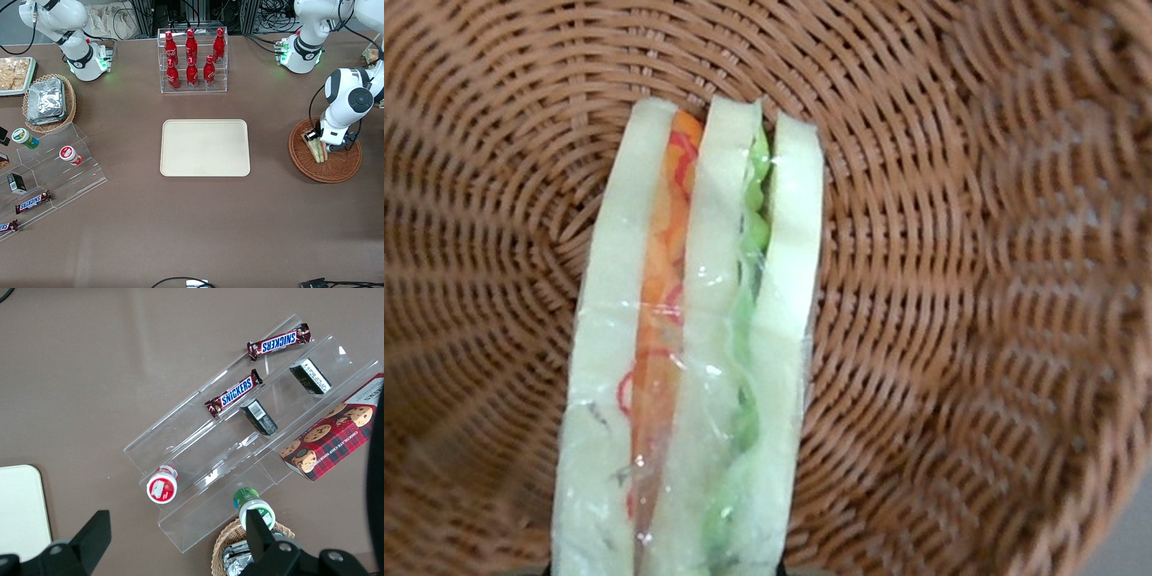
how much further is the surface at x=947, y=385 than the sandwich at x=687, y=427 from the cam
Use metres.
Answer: ~0.083 m
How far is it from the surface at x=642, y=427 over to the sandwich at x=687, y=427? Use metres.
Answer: ~0.008 m
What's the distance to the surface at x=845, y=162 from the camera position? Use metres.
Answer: ~0.190 m
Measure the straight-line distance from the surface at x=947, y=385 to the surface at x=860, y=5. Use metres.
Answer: ~0.114 m
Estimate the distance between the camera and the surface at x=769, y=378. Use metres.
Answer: ~0.127 m
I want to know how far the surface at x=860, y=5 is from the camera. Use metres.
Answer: ~0.183 m
